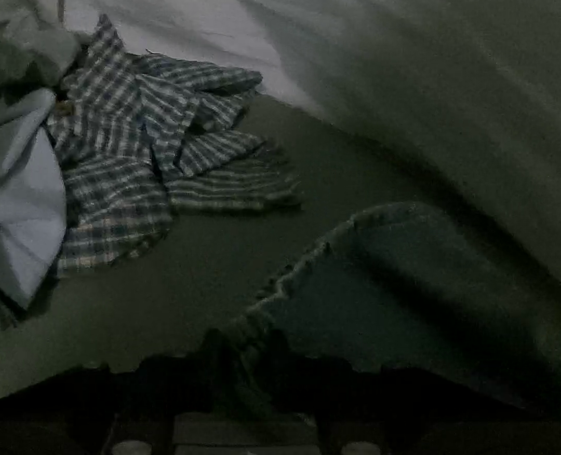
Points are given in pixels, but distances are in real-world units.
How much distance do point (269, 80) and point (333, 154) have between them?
0.103 m

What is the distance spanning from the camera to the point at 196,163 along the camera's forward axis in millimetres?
224

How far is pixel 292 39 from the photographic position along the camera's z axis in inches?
11.97

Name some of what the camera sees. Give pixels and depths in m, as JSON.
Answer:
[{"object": "white quilt", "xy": [403, 26], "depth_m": 0.234}, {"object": "grey-green bed sheet", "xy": [154, 285], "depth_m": 0.175}]

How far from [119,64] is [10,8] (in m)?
0.098

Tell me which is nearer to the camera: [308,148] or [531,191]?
[531,191]

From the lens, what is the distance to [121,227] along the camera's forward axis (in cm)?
17.5

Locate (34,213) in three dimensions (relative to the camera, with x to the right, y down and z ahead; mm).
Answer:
(-107, -7, 143)

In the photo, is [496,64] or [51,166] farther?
[496,64]

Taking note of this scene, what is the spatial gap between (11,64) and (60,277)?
0.420 ft

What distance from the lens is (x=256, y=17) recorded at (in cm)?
31.0

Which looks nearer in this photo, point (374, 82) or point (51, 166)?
point (51, 166)

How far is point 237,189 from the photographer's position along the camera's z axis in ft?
0.756

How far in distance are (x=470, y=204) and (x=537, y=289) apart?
0.287 ft

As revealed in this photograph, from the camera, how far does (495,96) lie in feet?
0.718

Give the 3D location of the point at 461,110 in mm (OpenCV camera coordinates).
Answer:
(129, -83, 242)

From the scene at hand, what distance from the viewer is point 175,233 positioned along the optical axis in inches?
7.88

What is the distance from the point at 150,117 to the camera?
0.711 ft
